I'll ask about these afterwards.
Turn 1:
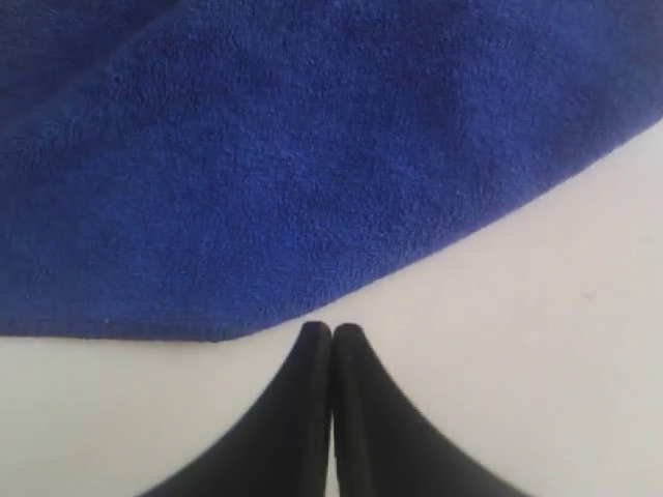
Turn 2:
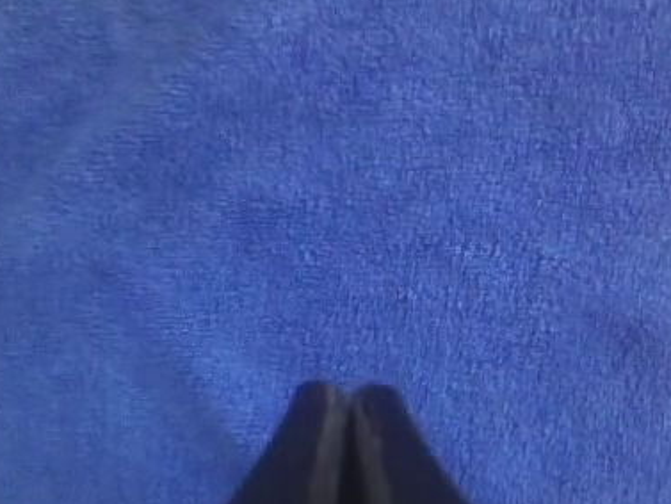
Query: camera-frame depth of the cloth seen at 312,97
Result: 19.2 centimeters
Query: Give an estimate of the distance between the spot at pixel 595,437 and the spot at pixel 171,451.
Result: 9.5 centimeters
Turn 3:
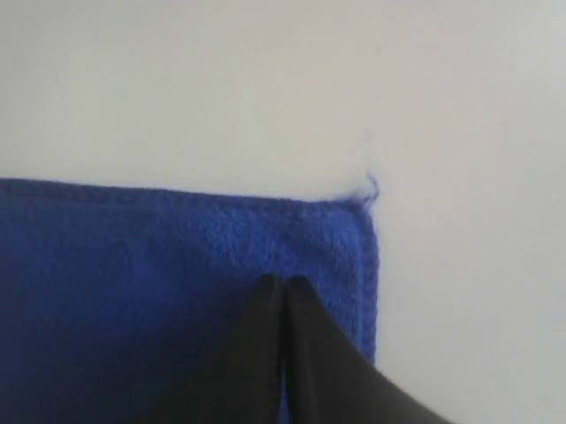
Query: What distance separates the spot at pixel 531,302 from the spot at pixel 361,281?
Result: 5.0 centimeters
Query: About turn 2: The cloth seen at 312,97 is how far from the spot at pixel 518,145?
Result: 4.6 centimeters
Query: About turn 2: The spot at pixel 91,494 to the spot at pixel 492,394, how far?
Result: 9.7 centimeters
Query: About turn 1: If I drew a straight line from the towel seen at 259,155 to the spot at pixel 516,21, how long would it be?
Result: 10.0 centimeters
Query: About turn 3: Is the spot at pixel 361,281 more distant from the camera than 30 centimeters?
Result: No
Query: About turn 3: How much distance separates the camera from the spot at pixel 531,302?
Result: 12.8 centimeters
